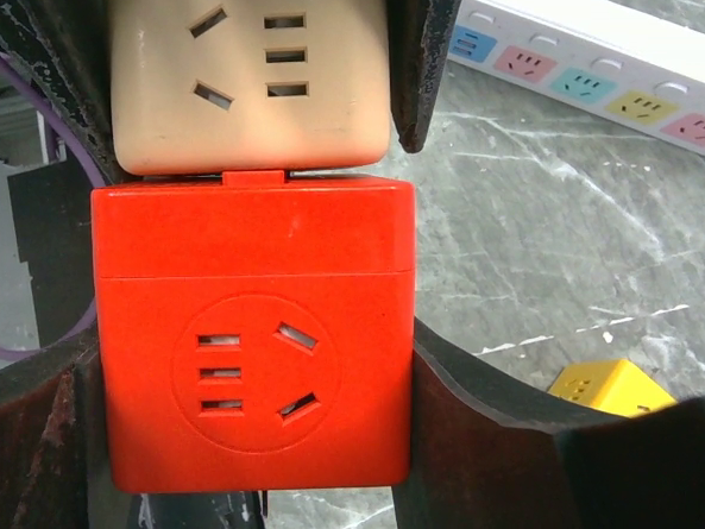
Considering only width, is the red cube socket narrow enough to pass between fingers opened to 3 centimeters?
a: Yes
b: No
b

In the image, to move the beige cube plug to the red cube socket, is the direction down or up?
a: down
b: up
a

